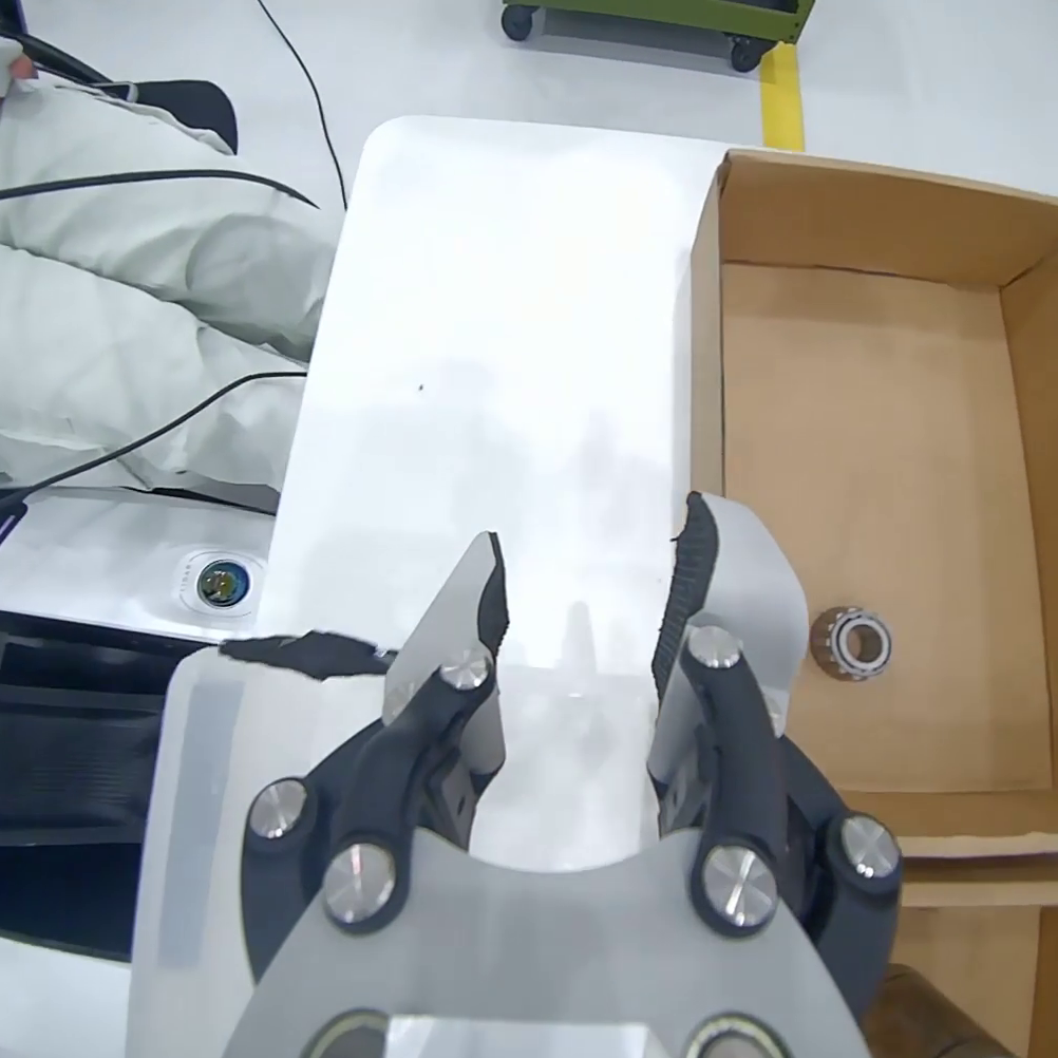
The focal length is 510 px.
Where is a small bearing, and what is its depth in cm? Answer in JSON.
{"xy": [851, 643], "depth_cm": 25.3}
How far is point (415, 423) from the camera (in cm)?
28.4
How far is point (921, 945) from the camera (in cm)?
22.7
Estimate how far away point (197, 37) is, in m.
1.097
